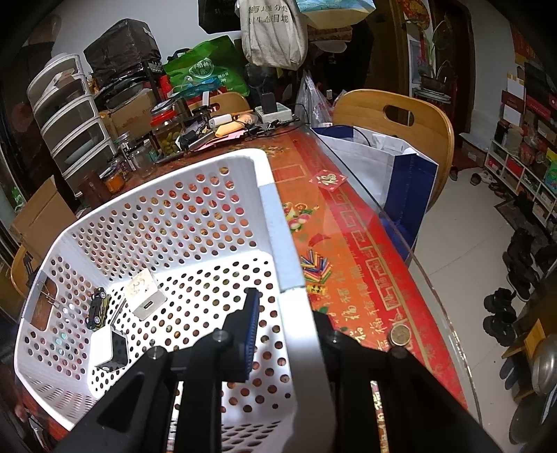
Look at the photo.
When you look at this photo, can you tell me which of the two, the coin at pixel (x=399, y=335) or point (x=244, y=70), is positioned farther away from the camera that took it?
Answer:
point (x=244, y=70)
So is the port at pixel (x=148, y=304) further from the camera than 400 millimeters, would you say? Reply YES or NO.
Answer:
NO.
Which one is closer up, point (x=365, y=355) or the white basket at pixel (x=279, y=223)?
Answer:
point (x=365, y=355)
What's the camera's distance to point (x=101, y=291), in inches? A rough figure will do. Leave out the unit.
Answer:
9
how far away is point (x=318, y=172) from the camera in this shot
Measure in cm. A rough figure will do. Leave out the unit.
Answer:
37
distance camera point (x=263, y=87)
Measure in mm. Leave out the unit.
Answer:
936
